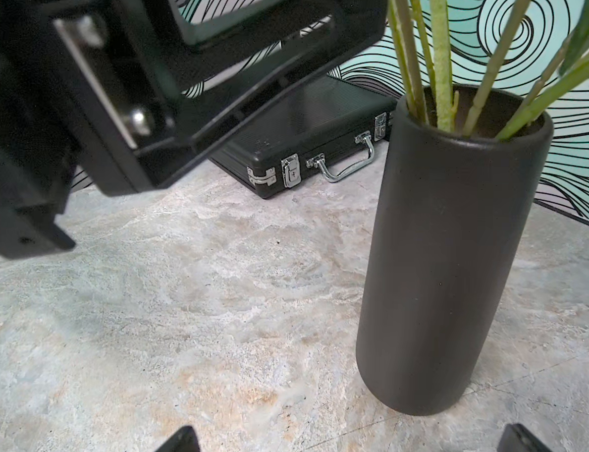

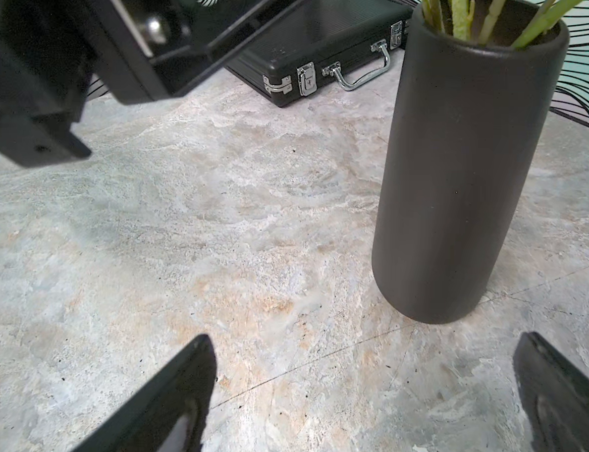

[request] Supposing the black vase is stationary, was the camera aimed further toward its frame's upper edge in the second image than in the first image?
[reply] no
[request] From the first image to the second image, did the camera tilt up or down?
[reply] down
